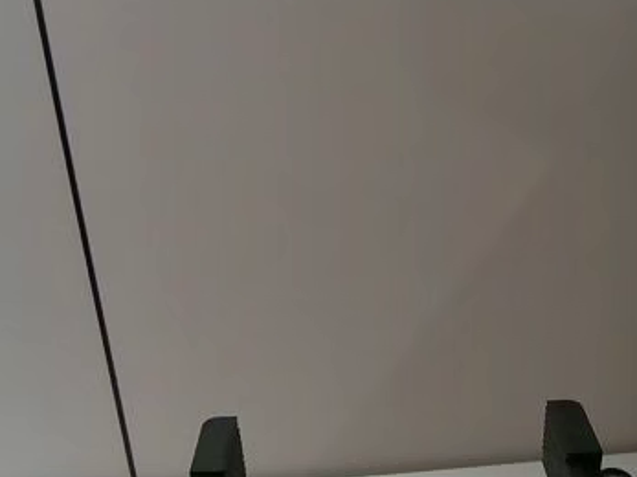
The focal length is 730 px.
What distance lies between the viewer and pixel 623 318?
525 mm

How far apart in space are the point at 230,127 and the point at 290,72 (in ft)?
0.18

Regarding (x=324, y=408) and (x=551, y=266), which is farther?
(x=324, y=408)

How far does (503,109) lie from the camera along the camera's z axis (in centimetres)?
47.6

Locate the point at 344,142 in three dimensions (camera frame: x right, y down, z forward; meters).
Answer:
(0.018, -0.065, 0.487)

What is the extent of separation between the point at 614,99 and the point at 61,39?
36.1 centimetres

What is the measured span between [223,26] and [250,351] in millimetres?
232

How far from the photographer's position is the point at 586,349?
1.754ft

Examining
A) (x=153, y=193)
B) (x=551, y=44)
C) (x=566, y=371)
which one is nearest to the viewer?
(x=551, y=44)

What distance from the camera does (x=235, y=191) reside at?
0.50 m

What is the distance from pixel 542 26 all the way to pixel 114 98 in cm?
28.1

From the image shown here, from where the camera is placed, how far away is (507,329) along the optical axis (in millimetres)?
531

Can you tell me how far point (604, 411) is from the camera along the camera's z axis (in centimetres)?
55.2

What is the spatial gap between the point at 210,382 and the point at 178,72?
0.754 feet

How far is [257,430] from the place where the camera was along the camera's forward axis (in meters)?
0.57

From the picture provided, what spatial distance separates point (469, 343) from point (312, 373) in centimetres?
12.0

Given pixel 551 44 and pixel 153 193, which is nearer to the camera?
pixel 551 44

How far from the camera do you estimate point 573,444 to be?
151 mm

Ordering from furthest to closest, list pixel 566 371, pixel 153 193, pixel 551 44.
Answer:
pixel 566 371, pixel 153 193, pixel 551 44

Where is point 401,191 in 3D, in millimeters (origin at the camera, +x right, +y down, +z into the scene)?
(57, -32, 498)

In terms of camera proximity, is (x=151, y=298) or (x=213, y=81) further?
(x=151, y=298)

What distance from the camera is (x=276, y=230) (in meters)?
0.51

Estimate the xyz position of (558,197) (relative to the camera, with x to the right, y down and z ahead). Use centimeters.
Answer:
(16.8, -2.9, 49.5)
